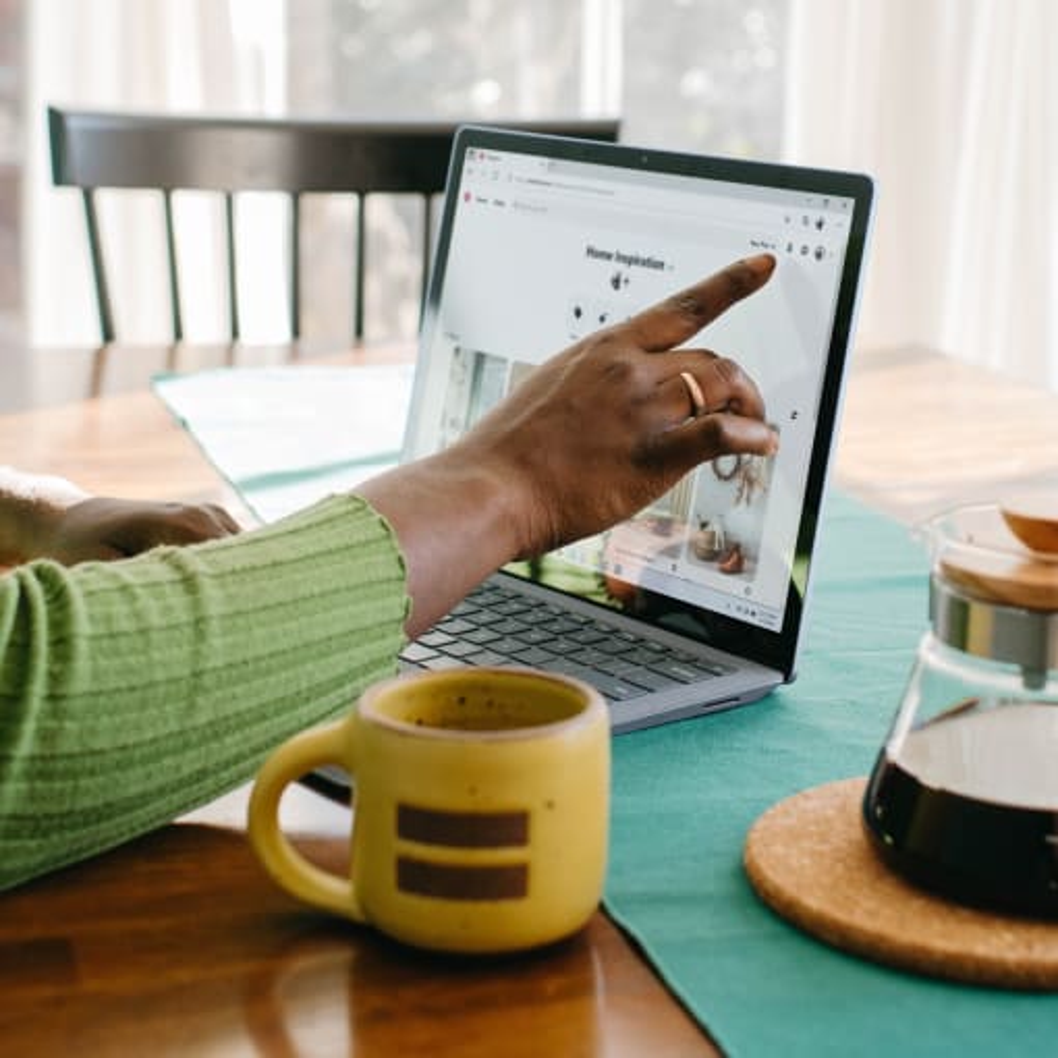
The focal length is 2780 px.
> What's the yellow ceramic mug near (457, 810)'s width?
A) 0.3 ft
B) 0.2 ft
A
> Exceeds 1.5 ft in width: the laptop near (729, 513)?
A) No
B) Yes
A
> Work out how far the laptop near (729, 513) is from the camera's viewpoint.
A) 4.0 ft
B) 2.6 ft
A
> I'd like the distance from the camera to the yellow ceramic mug near (457, 810).
A) 1.9 ft
B) 3.1 ft
B
